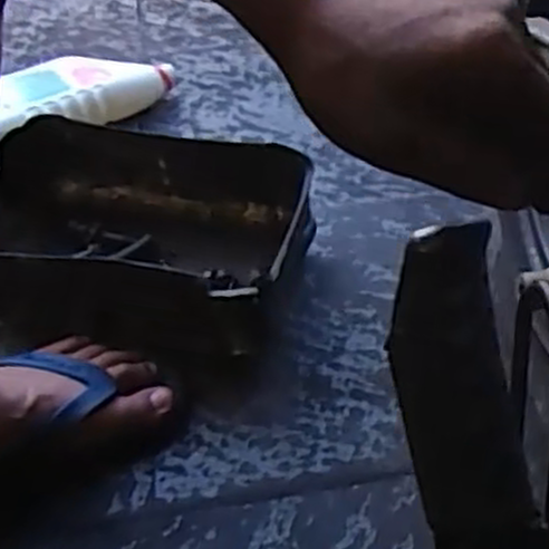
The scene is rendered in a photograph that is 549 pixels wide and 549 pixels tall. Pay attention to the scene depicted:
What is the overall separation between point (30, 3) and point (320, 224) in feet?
1.740

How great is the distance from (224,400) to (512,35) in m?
0.445

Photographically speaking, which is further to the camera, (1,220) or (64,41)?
(64,41)

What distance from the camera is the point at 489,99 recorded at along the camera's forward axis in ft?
1.063

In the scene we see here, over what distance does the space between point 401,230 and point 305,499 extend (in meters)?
0.286

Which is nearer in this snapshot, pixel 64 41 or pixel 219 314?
pixel 219 314

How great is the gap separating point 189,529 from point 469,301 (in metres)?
0.468

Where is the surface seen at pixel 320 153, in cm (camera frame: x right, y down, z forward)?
(4.8, -12.2, 90.5)

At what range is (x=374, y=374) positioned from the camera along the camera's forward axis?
28.21 inches

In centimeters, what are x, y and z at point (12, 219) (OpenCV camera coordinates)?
(-23.6, -5.0, 84.4)

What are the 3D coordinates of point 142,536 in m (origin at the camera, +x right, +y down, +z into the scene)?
(-0.093, 0.186, 0.641)

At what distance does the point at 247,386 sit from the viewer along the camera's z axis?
2.347ft

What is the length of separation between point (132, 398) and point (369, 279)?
23.5 centimetres

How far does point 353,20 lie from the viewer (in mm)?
332

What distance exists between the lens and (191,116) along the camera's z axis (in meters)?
0.962

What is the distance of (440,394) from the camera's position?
0.227m

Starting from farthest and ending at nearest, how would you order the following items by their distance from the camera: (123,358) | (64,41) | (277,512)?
(64,41)
(123,358)
(277,512)

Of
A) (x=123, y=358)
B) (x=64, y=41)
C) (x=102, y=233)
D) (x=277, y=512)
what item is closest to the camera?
(x=277, y=512)

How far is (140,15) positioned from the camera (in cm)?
110.4

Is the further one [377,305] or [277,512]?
[377,305]

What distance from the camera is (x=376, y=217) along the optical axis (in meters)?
0.836

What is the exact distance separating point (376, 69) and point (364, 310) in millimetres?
450

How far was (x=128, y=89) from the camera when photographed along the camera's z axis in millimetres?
941
